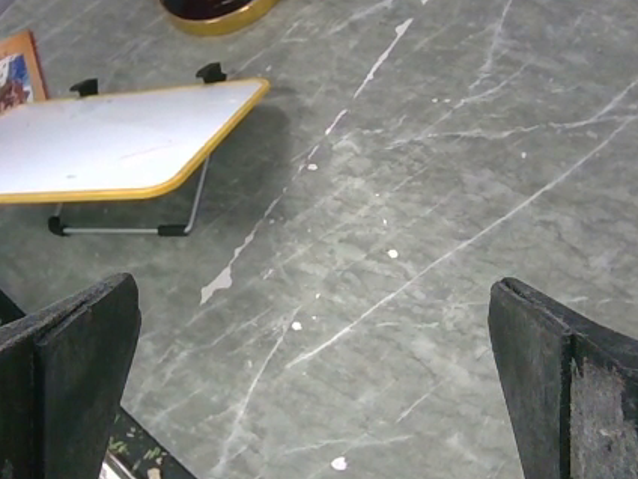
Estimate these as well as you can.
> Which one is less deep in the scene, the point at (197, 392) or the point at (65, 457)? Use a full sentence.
Of the point at (197, 392) and the point at (65, 457), the lower depth value goes to the point at (65, 457).
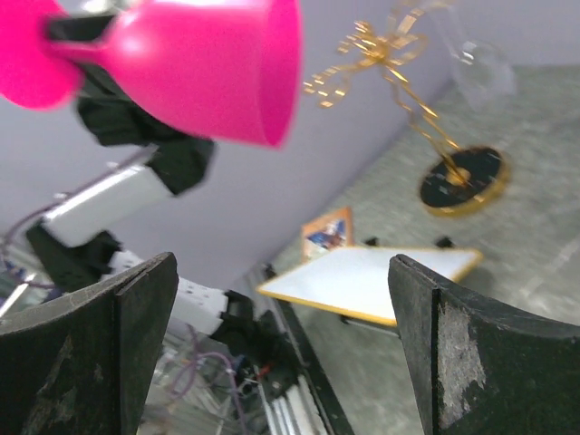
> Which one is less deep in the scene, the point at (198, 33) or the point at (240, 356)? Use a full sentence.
Of the point at (198, 33) and the point at (240, 356), the lower depth value goes to the point at (198, 33).
